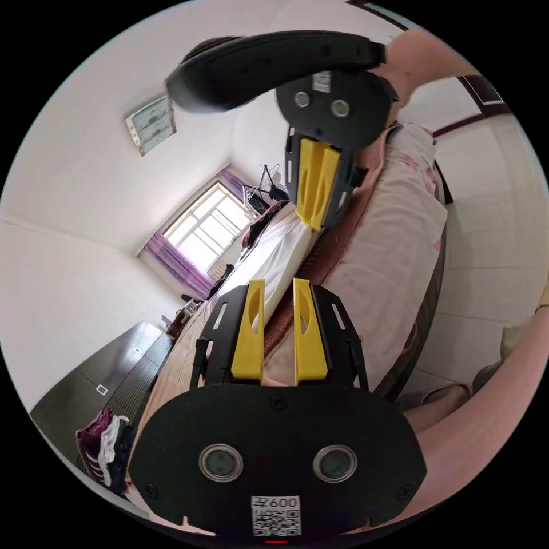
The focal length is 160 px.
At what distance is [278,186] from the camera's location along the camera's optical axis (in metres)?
4.00

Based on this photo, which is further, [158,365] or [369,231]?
[158,365]

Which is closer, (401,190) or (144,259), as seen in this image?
(401,190)

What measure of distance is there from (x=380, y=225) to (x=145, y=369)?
2744 millimetres

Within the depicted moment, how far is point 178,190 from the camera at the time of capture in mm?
4160

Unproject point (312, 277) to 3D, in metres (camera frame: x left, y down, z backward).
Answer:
(-0.065, -0.006, -0.299)

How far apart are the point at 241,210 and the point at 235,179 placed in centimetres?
128.7

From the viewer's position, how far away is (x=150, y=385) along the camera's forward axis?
4.516 feet

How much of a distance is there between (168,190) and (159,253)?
217.4cm

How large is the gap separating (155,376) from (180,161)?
490.8 centimetres

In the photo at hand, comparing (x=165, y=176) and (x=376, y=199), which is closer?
(x=376, y=199)

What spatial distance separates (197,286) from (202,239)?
5.737 feet

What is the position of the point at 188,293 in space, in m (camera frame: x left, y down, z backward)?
(3.176, 0.459, -5.193)

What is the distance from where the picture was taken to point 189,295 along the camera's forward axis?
5.20 m

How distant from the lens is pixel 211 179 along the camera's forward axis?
5.21 m

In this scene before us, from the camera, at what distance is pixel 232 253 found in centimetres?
581.1

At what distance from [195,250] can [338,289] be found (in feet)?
20.43

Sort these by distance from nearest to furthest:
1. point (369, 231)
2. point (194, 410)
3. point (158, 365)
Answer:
point (194, 410), point (369, 231), point (158, 365)

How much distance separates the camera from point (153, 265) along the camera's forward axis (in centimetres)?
476.0

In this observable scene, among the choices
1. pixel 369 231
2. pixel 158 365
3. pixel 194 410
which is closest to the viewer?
pixel 194 410

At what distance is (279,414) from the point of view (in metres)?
0.04

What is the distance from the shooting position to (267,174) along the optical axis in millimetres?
3981

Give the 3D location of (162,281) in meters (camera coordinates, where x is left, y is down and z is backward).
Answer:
(4.129, 0.036, -4.881)
